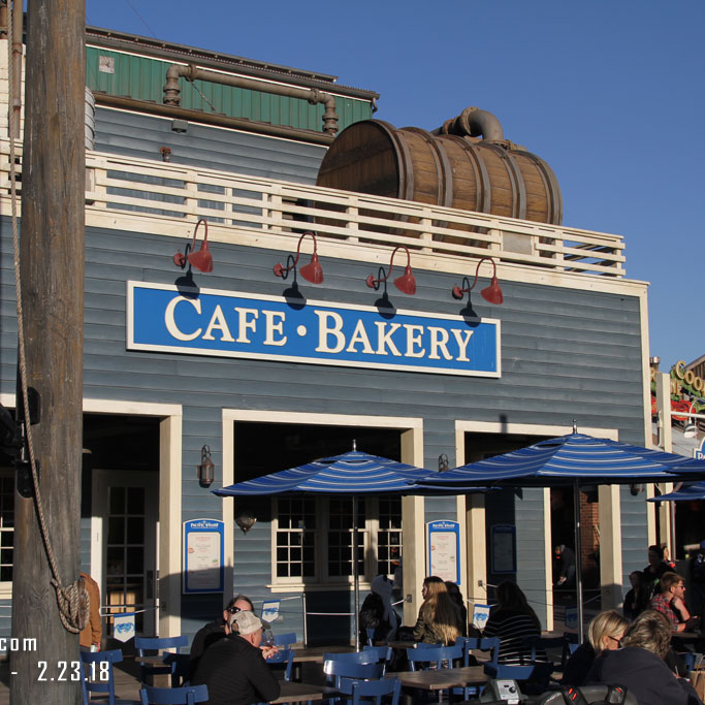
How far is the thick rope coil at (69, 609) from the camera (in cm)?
553.1
